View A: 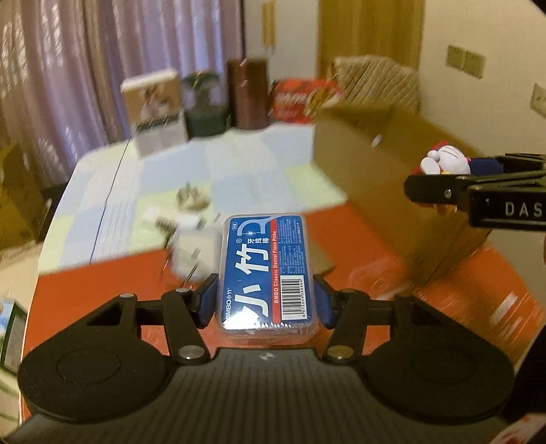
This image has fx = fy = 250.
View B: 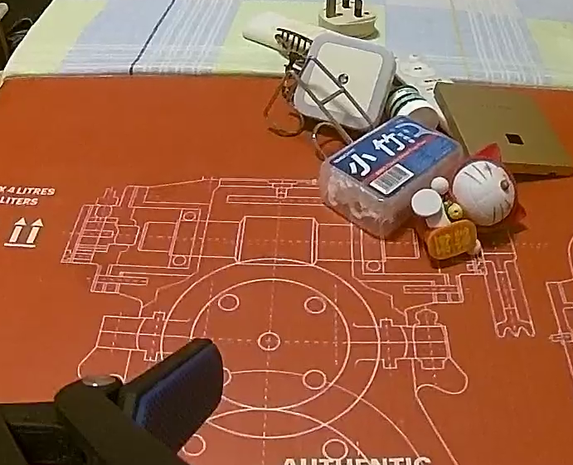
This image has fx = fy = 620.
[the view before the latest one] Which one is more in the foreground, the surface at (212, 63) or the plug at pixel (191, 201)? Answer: The plug at pixel (191, 201)
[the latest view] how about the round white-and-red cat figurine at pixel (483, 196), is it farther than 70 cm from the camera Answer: No
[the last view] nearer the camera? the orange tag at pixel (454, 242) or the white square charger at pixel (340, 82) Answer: The orange tag
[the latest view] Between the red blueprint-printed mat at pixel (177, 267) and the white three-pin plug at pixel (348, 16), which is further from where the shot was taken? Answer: The white three-pin plug
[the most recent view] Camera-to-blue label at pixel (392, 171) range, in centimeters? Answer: 37.7 cm
